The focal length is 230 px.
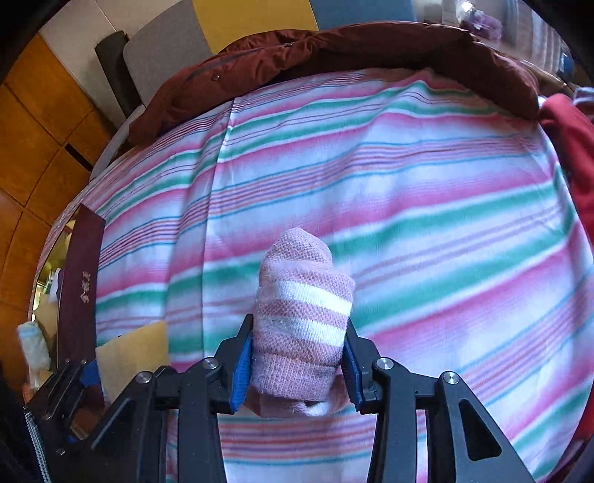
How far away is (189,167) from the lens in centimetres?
23.9

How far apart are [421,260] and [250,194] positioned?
0.139m

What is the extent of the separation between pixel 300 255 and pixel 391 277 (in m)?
0.058

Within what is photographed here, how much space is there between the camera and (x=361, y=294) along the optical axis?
130mm

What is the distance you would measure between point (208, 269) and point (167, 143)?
257 millimetres

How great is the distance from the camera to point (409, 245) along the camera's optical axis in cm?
13.5

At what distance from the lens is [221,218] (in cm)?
17.7

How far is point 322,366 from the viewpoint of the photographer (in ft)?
0.283

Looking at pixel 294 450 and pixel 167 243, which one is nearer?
pixel 294 450

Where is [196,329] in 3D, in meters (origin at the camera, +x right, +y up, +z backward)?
(-0.069, -0.048, -0.143)

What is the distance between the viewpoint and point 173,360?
0.138 m

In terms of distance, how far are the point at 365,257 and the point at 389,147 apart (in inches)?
4.26

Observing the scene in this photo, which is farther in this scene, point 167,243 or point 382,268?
point 167,243

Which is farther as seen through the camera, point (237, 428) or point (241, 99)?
point (241, 99)

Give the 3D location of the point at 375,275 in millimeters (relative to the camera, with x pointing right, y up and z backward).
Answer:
(48, -9, -132)

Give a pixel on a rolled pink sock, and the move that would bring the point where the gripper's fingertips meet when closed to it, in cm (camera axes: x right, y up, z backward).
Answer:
[303, 316], offset (0.2, 1.4, 3.9)

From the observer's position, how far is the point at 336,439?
9.7 cm

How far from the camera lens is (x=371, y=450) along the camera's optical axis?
0.090 m
